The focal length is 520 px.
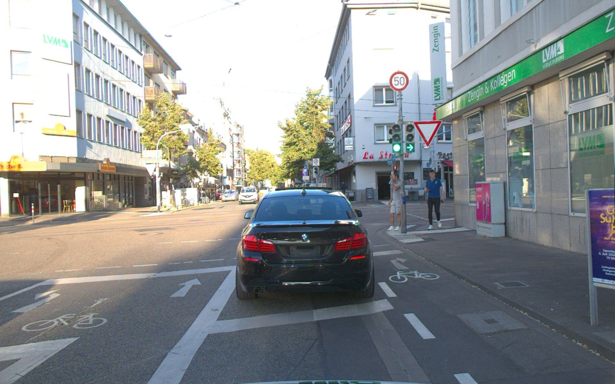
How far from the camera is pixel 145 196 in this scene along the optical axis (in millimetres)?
49924

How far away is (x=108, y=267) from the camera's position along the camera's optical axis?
1022cm

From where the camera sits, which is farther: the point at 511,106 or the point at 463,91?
the point at 463,91

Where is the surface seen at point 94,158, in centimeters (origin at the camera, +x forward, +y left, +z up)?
(3734, 1570, 212)

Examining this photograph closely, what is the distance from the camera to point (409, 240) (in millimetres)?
13247

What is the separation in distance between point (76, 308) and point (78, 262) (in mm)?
4589

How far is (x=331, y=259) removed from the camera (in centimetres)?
616

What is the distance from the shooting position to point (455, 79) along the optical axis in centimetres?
1657

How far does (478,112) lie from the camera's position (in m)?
14.3

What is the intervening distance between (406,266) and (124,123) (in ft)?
131

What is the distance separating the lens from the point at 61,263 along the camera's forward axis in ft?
35.8

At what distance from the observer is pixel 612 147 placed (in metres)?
8.53

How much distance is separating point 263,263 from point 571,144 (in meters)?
6.71

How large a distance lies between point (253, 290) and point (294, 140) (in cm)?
4162

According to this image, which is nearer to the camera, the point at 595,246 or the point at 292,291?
the point at 595,246

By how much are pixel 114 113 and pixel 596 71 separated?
125ft

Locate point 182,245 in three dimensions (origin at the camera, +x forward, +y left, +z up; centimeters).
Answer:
(1372, 345, -145)

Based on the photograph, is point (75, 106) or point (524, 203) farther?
point (75, 106)

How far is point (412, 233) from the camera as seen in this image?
1487cm

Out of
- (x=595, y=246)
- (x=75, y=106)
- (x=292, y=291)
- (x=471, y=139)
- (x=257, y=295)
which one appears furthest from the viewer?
(x=75, y=106)

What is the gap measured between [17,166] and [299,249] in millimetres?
29257

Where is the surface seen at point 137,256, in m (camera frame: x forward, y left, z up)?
(11.48, 3.87, -1.44)

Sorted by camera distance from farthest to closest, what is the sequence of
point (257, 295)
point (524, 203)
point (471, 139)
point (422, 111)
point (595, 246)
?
point (422, 111) > point (471, 139) > point (524, 203) > point (257, 295) > point (595, 246)
